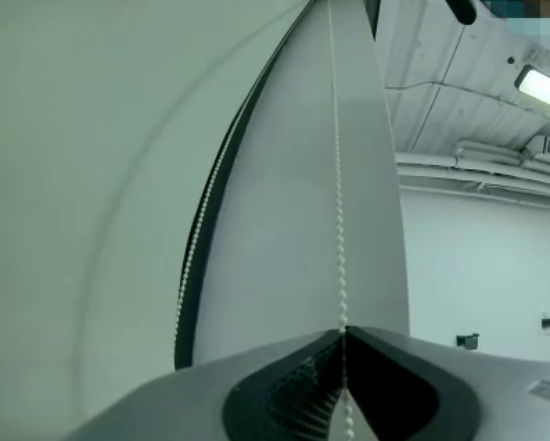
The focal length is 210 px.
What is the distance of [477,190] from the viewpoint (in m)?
1.445

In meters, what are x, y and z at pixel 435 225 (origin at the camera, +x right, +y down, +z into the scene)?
(1.424, 0.030, 1.511)

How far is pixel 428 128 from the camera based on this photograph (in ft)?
4.612

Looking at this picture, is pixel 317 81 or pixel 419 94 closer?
pixel 317 81

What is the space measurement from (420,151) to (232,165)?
80.99 inches

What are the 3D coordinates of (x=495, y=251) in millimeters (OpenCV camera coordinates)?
(2000, 276, 1236)

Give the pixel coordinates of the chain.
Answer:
[337,156]

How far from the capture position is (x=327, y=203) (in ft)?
0.790

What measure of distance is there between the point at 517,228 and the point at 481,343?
1.288 m

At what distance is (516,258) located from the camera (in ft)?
3.705

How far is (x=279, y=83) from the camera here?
370 millimetres

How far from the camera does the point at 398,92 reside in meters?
1.244

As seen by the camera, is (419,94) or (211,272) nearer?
(211,272)

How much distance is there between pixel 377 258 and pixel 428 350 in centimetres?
14.6

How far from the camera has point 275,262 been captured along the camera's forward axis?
0.227 meters

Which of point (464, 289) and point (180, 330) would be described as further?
point (464, 289)

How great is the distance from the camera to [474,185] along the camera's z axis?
1.436 metres

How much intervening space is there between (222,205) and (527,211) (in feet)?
9.556
